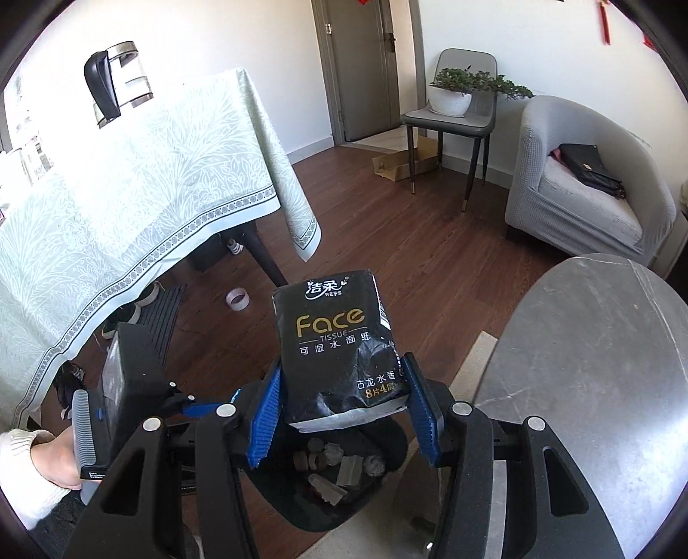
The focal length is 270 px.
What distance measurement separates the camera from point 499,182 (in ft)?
4.214

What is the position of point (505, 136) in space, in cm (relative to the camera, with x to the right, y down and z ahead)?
(89.3, -84.4, 107.0)

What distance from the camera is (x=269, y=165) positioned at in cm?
43.1

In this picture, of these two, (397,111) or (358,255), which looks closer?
(358,255)

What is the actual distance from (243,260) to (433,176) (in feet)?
3.845

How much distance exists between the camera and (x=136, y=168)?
0.272m

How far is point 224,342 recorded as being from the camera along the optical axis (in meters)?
0.814

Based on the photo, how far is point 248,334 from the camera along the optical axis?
0.825 m

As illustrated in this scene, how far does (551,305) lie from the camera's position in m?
0.164

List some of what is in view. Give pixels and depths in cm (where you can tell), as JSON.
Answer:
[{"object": "armchair", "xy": [593, 185]}, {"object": "round grey marble table", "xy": [602, 370]}, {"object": "cloth-covered table", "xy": [129, 185], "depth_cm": 27.6}]

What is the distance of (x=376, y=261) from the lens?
97.9 cm

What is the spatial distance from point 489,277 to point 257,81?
71.21 inches

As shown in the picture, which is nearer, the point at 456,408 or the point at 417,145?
the point at 456,408

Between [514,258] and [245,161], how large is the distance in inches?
39.49

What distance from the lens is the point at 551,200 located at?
672 millimetres

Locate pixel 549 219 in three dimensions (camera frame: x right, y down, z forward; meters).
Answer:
(0.754, -0.258, 0.724)

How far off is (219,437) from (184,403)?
0.664 feet

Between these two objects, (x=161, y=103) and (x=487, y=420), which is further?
(x=161, y=103)
